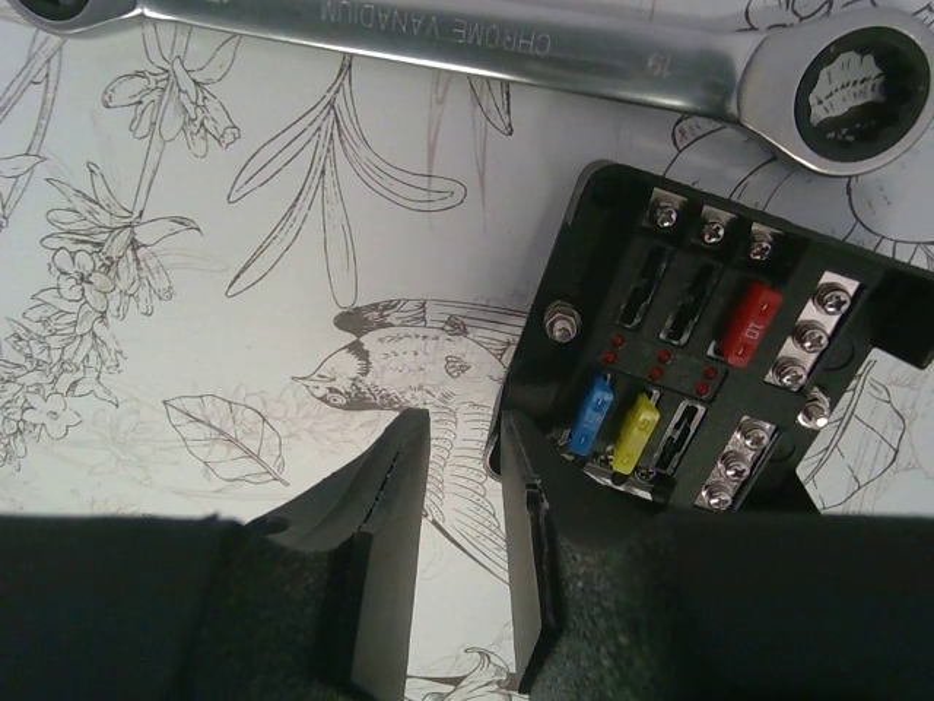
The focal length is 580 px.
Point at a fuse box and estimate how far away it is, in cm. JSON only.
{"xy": [702, 329], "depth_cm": 14.9}
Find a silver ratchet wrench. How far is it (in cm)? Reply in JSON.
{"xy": [835, 88], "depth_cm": 13.9}
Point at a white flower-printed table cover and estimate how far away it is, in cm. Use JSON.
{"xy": [238, 218], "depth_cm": 17.0}
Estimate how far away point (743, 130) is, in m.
0.140
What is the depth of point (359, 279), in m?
0.173
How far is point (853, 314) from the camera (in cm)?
14.2
